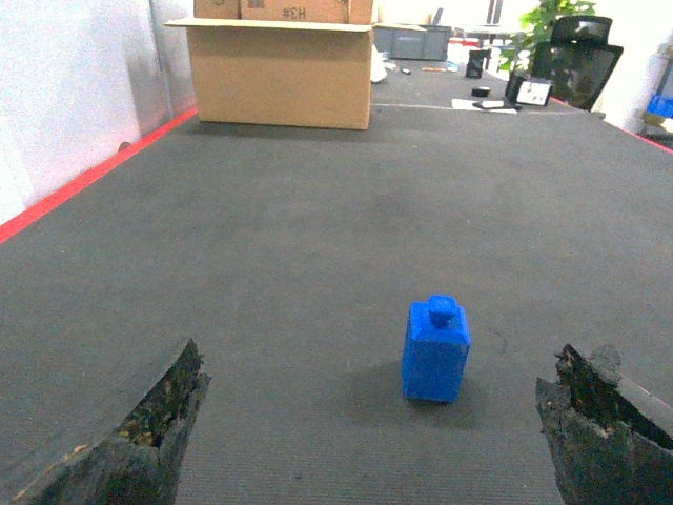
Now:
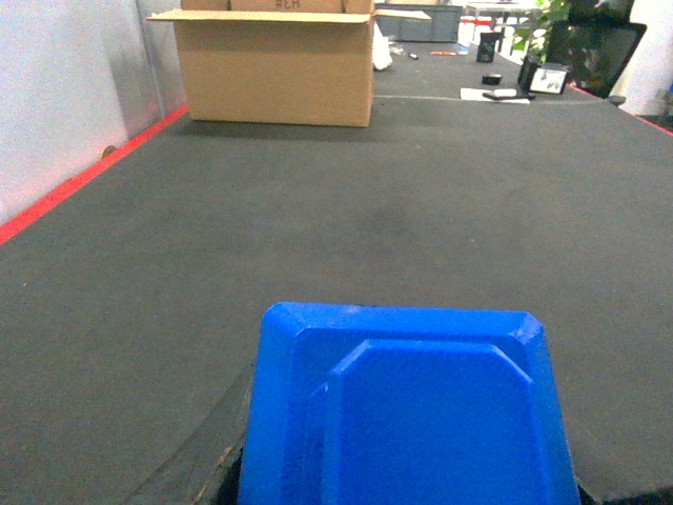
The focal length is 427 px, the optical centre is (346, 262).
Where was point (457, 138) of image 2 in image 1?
[451, 140]
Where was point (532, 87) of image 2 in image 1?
[519, 99]
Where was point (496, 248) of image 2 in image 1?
[490, 228]
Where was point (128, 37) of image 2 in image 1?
[144, 42]
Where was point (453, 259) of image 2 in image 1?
[452, 235]
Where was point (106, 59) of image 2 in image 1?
[124, 62]
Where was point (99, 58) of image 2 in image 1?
[118, 59]
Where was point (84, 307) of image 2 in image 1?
[120, 270]
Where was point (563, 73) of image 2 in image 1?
[547, 86]
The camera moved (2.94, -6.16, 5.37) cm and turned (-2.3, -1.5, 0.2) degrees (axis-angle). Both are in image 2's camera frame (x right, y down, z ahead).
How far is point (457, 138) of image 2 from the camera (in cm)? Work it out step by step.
In image 1: (451, 140)
Lens distortion: small
With the camera's turn undone = (451, 140) rotated by (2.3, 1.5, -0.2) degrees = (464, 120)
Parallax in y = 120 - 138 = -18 px
Pixels from centre = 120 - 262 = -142 px
Depth = (focal length * move down - pixels from centre * move ahead) / parallax = (427 * (-6.16) - (-142) * 5.37) / (-18) = (-2630.32 - (-762.54)) / (-18) = -1867.78 / (-18) = 103.8 cm
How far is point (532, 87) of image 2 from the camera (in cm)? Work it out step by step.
In image 1: (519, 99)
Lens distortion: small
With the camera's turn undone = (519, 99) rotated by (2.3, 1.5, -0.2) degrees = (535, 76)
Parallax in y = 76 - 87 = -11 px
Pixels from centre = 76 - 262 = -186 px
Depth = (focal length * move down - pixels from centre * move ahead) / parallax = (427 * (-6.16) - (-186) * 5.37) / (-11) = (-2630.32 - (-998.82)) / (-11) = -1631.5 / (-11) = 148.3 cm
